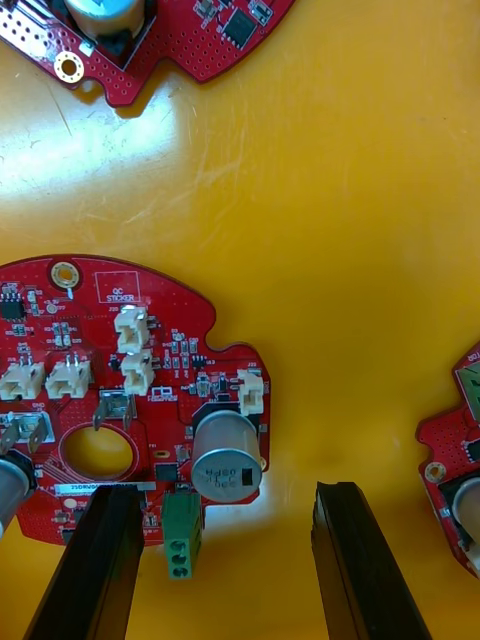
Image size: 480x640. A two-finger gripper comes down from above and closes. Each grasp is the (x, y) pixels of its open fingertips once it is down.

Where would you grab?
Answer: [[131, 531], [238, 514]]

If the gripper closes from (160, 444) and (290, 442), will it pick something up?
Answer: Yes

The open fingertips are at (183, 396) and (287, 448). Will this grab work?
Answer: Yes

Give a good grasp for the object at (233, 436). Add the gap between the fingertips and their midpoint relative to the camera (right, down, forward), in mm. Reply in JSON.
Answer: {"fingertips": [[163, 395], [301, 445]], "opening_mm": 38, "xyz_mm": [1, 28, 97]}

